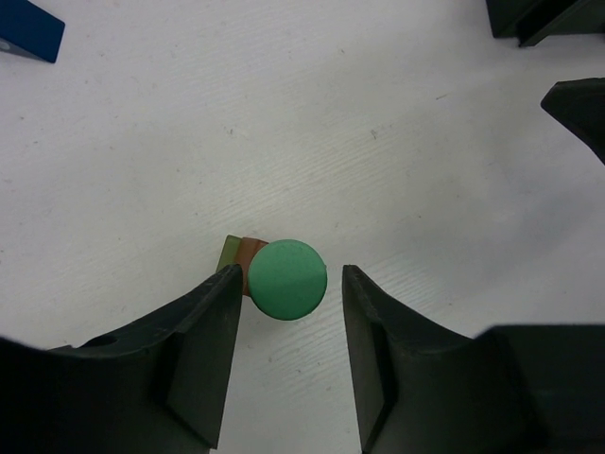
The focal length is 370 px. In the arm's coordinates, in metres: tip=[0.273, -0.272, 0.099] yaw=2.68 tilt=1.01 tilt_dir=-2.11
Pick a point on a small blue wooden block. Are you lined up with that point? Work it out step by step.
Small blue wooden block: at (30, 32)
Going straight down, the gripper lands at: (288, 290)
Offset right in the picture ≈ -0.153 m
Offset up in the picture ≈ 0.154 m
Picture right, in the arm's axes = (cos(yaw), sin(yaw)) = (cos(2.68), sin(2.68)) = (-0.895, 0.445)
Picture up, in the arm's axes = (-sin(yaw), cos(yaw)) = (-0.445, -0.895)
Move = offset right × picture right + offset up × picture up = -0.153 × (-0.895, 0.445) + 0.154 × (-0.445, -0.895) = (0.068, -0.206) m
Goal = tip + move = (0.273, -0.272) + (0.068, -0.206) = (0.341, -0.478) m
Length of the move = √(0.068² + (-0.206)²) = 0.217 m
Lined up (within 0.02 m)? 0.217 ≥ 0.02, so no
